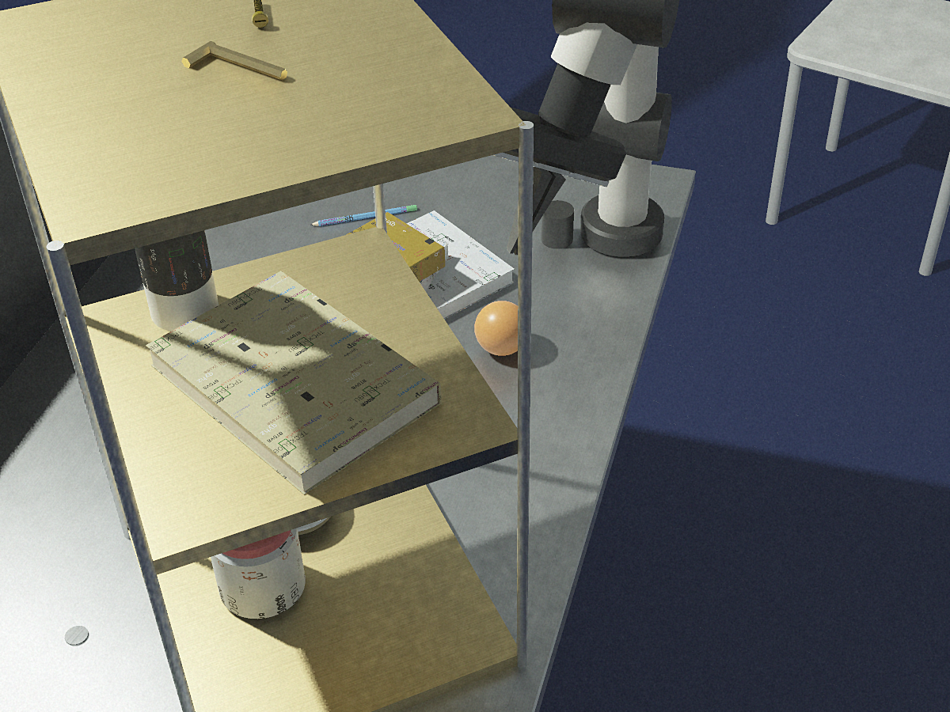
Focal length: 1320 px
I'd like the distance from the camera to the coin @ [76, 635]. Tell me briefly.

The coin @ [76, 635] sits about 4.2 ft away.

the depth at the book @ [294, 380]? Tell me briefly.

I'd estimate 3.5 ft.

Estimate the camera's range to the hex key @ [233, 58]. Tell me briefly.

It's 3.0 ft away.

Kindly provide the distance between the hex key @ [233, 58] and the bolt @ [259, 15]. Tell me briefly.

Roughly 0.2 ft.

